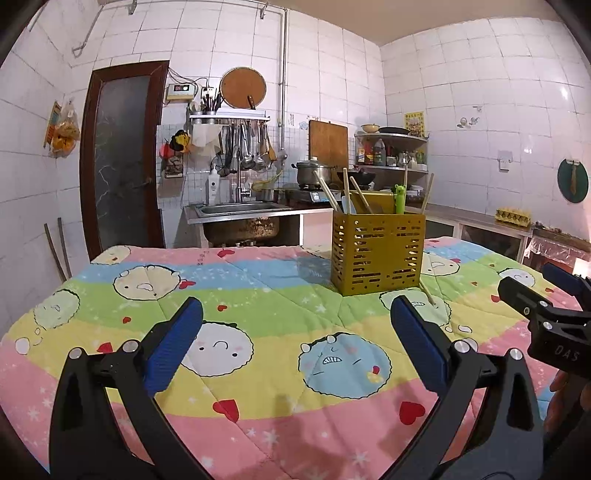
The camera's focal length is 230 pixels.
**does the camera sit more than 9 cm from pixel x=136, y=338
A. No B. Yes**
B

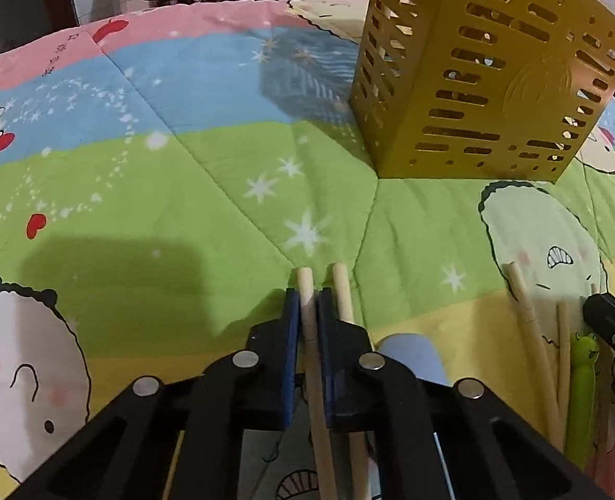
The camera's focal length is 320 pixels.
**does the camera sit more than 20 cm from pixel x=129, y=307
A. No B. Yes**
A

